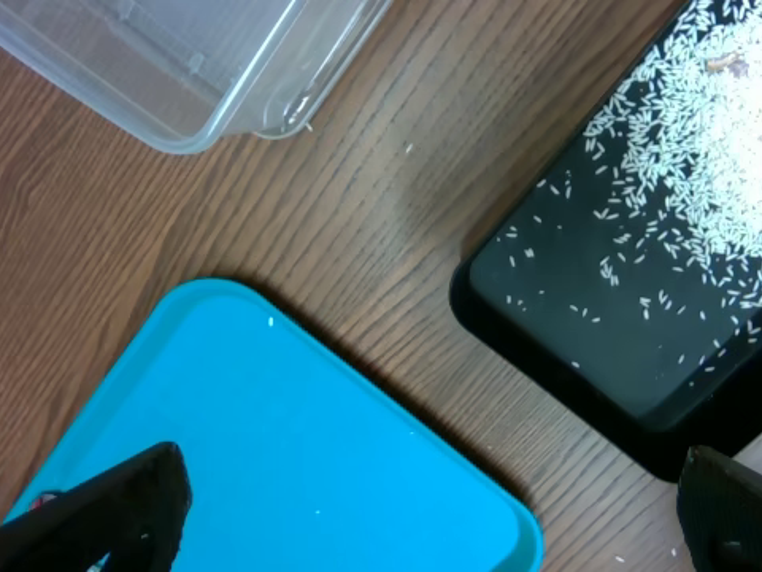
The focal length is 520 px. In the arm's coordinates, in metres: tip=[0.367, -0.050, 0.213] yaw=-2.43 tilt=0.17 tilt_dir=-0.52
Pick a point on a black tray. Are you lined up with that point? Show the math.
Black tray: at (718, 404)
Where the gripper would land: (453, 243)
Gap right in the picture: about 0.164 m
Gap up in the picture: about -0.095 m
Picture right, in the arm's axes = (cos(yaw), sin(yaw)) = (cos(-2.43), sin(-2.43)) = (-0.757, -0.653)
Picture up, in the arm's axes = (-sin(yaw), cos(yaw)) = (0.653, -0.757)
Move = gap right * picture right + gap up * picture up = 0.164 * (-0.757, -0.653) + (-0.095) * (0.653, -0.757) = (-0.186, -0.035) m
New position = tip + move = (0.367, -0.050) + (-0.186, -0.035) = (0.181, -0.085) m
Length of the move = sqrt((-0.186)^2 + (-0.035)^2) = 0.189 m
Lined up (within 0.02 m)? 0.189 >= 0.02, so no
